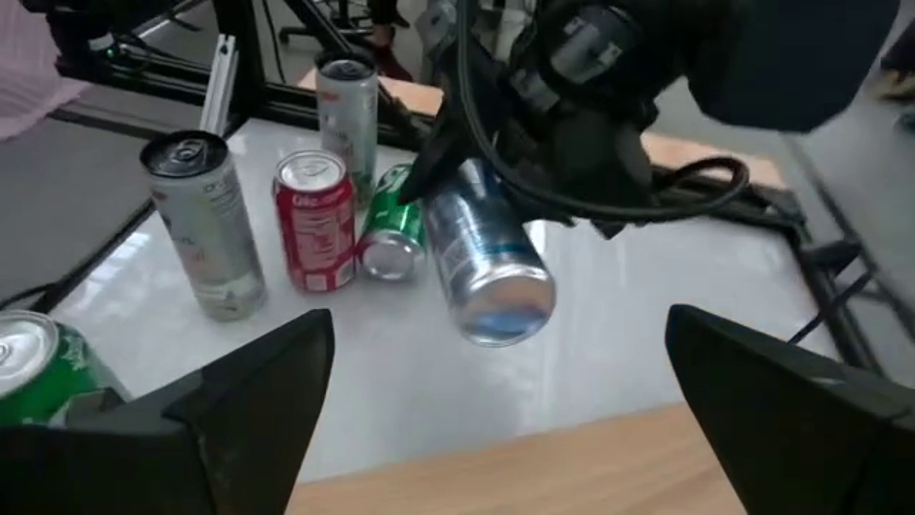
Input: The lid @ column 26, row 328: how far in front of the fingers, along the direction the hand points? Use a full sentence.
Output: Projected onto the approach axis, the distance from the fingertips to the lid @ column 26, row 328 comes to 13.3 cm.
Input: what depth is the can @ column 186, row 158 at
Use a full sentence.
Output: Along the camera's viewing axis, the can @ column 186, row 158 is 31.4 cm out.
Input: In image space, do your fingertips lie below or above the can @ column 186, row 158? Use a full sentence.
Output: In the 2D image, the fingertips are below the can @ column 186, row 158.
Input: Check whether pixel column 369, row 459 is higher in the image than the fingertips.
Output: No.
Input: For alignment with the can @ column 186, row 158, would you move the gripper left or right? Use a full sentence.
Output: Measured against the claw, the can @ column 186, row 158 lies left.
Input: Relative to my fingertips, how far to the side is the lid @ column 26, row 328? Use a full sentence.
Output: The arm's lateral step to align the jaws with the lid @ column 26, row 328 is 25.3 cm left.
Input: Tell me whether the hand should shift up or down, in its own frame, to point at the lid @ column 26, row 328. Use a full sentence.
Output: To aim directly at the lid @ column 26, row 328, the end effector must shift, in its own frame, down.
